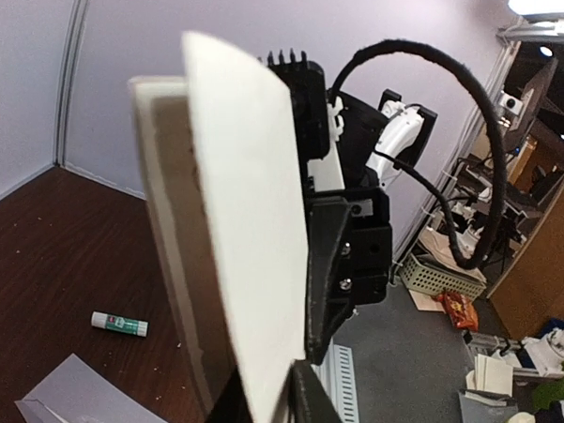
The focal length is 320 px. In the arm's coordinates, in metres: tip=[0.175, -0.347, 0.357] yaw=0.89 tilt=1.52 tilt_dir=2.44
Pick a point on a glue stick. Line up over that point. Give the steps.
Glue stick: at (118, 324)
Where the gripper would land: below the image
Offset right in the image: about -0.142 m
Offset up in the image: about 0.235 m
Image right, in the arm's axes = (cos(yaw), sin(yaw)) = (cos(0.89), sin(0.89)) = (0.629, 0.777)
Image up, in the arm's axes = (-sin(yaw), cos(yaw)) = (-0.777, 0.629)
Move = offset right * image right + offset up * image up = -0.142 * (0.629, 0.777) + 0.235 * (-0.777, 0.629) = (-0.272, 0.037) m
Goal = tip + move = (0.175, -0.347) + (-0.272, 0.037) = (-0.097, -0.310) m
Length of the move = sqrt((-0.272)^2 + 0.037^2) = 0.275 m
Lined up already (within 0.02 m)? 0.275 >= 0.02, so no
